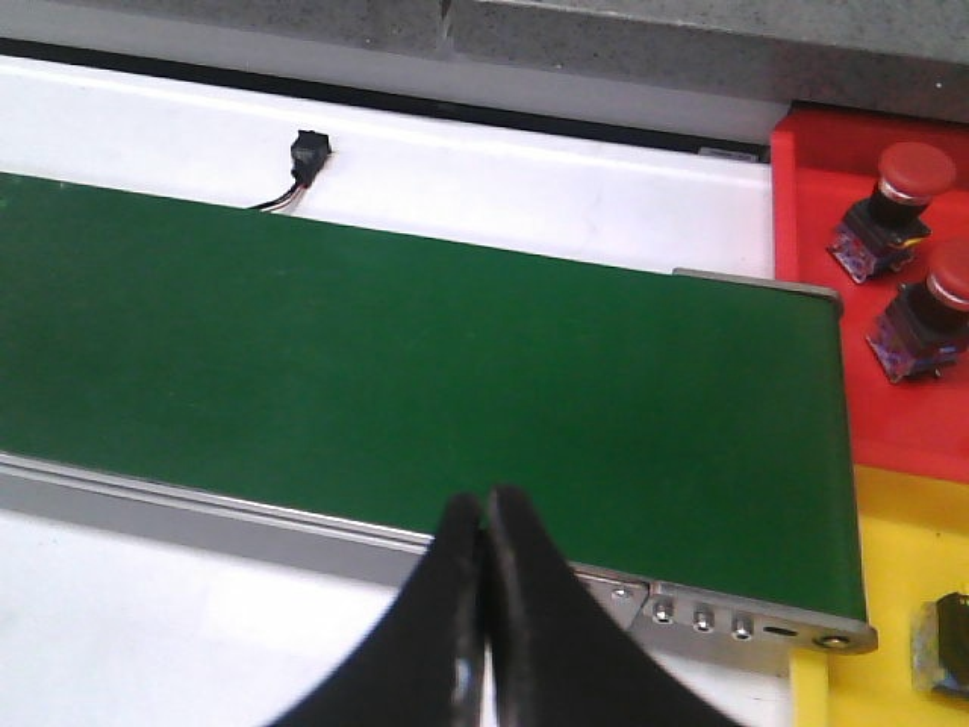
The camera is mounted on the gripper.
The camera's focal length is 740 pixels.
offset fingertips→the red button near 919,170, gripper frame, all three axes
(Unit: mm) A rough figure will do.

right: 225; up: 21; forward: 291

Before grasping the red tray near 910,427, should you move the gripper right?

yep

Project the fingertip-to-red tray vector onto the approach axis: how long is it in mm? A rough figure will do. Number only.

242

